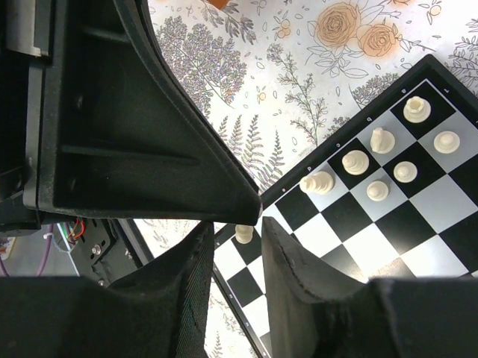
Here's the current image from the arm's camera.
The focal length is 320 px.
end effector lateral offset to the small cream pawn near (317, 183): 2.6 inches right
